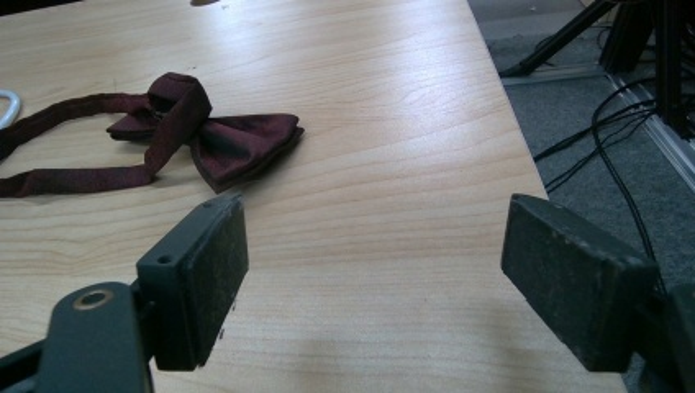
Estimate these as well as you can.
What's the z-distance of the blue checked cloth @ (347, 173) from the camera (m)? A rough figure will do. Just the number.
no blue checked cloth in this image
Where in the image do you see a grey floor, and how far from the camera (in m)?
(607, 123), 1.07 meters
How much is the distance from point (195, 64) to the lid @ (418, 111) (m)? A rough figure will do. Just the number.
not in frame
